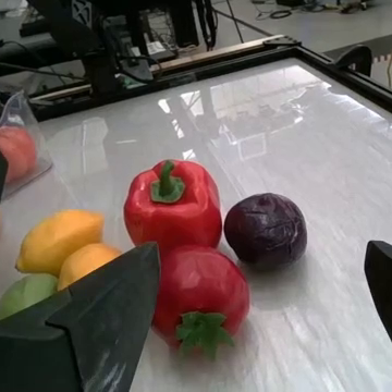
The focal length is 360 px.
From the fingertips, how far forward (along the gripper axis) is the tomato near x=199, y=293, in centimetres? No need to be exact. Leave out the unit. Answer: 8
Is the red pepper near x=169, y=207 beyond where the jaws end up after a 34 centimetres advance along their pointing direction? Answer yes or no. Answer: no
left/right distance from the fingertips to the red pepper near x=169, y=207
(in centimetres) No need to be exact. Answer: left: 6
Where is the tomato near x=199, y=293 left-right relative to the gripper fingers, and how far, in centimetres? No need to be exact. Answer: left: 3
